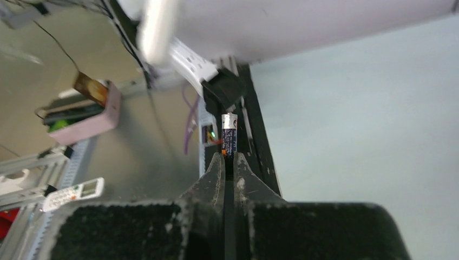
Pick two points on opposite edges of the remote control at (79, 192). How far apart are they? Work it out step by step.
Actual size: about 14.9 cm
Edge pixels: (43, 204), (103, 185)
Size in the image = sqrt((103 - 43)^2 + (204 - 185)^2) = 63 px
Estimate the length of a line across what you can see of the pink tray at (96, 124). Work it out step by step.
Actual size: about 21.2 cm
Edge pixels: (65, 144), (121, 97)
Size in the image = sqrt((121 - 65)^2 + (144 - 97)^2) = 73 px
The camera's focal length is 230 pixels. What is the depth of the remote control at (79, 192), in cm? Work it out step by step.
Distance from the camera = focal length * actual size / size in the image = 230 * 14.9 / 63 = 54.4 cm
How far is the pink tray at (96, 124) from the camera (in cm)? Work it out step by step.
Distance from the camera = focal length * actual size / size in the image = 230 * 21.2 / 73 = 66.8 cm
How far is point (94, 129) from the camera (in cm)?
66.8
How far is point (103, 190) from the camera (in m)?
0.525
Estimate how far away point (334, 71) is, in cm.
63.2
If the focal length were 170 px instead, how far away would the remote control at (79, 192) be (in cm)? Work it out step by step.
Distance from the camera = focal length * actual size / size in the image = 170 * 14.9 / 63 = 40.2 cm
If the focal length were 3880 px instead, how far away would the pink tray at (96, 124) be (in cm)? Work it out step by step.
Distance from the camera = focal length * actual size / size in the image = 3880 * 21.2 / 73 = 1126.8 cm
